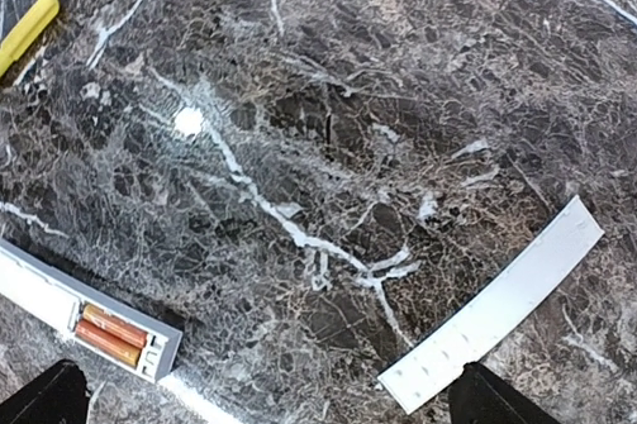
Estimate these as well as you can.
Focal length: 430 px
Swiping the remote away from the gripper: right or left, from the camera's view?
left
To tow the strip further from the centre of the photo, which side of it should the rope be tied to, right or left?
right
A bar sliding in from the left side of the image would reach which one last, the remote or the strip?
the strip
